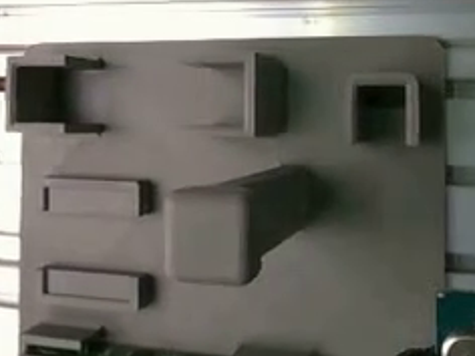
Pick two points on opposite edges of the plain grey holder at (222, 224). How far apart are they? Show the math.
True size ≈ 3.1 cm
Edges: (238, 179), (243, 284)
Size in pixels = √((243 − 238)² + (284 − 179)²) = 105 px
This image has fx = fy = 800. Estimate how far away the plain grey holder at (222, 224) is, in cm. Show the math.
Depth = focal length × true size ÷ size in pixels = 800 × 3.1 ÷ 105 = 23.6 cm
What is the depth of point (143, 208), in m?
0.369
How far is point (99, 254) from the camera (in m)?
0.380
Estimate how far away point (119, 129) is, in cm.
37.9
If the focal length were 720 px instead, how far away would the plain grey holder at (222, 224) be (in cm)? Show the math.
Depth = focal length × true size ÷ size in pixels = 720 × 3.1 ÷ 105 = 21.3 cm
